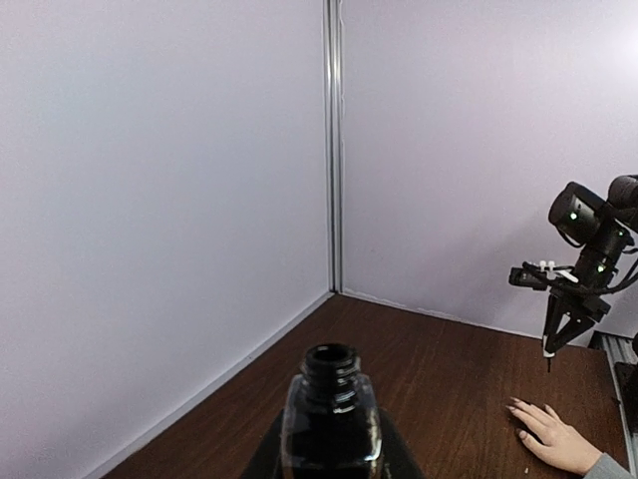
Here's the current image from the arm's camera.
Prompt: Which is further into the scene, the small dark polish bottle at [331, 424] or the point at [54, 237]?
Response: the point at [54, 237]

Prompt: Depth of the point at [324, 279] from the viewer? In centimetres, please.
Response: about 90.8 cm

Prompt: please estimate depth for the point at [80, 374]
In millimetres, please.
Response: about 350 mm

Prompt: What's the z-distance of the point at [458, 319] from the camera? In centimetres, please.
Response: about 80.2 cm

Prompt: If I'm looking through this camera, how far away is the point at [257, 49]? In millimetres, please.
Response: about 544 mm

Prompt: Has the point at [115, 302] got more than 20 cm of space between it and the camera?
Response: yes

